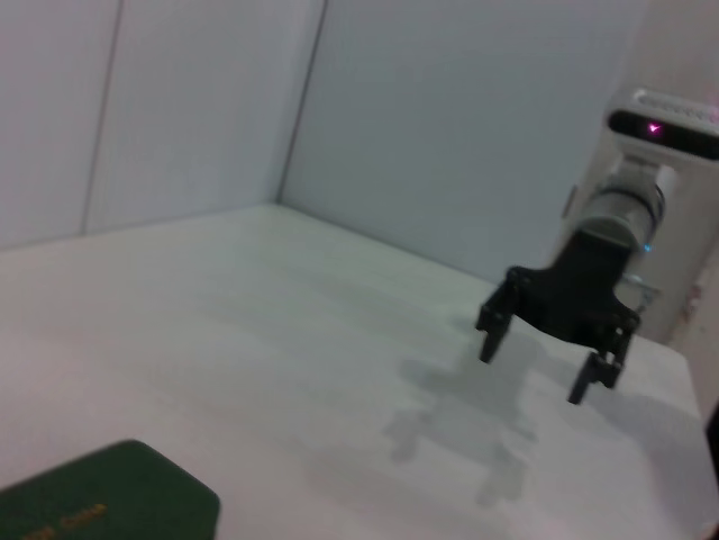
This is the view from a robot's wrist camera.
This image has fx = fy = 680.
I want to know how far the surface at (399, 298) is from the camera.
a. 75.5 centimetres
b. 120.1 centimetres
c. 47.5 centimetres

a. 75.5 centimetres

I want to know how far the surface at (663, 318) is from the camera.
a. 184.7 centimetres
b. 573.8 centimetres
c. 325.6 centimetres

a. 184.7 centimetres

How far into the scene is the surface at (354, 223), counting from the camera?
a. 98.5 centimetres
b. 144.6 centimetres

a. 98.5 centimetres

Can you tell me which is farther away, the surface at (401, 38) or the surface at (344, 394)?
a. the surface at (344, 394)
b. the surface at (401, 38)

b. the surface at (401, 38)

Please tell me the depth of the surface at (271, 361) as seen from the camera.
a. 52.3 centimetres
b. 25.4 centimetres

a. 52.3 centimetres

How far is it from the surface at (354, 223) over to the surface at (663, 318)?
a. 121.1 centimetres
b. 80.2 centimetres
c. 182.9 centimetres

a. 121.1 centimetres

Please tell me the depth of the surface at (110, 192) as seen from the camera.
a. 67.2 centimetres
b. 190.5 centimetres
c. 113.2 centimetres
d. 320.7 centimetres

a. 67.2 centimetres

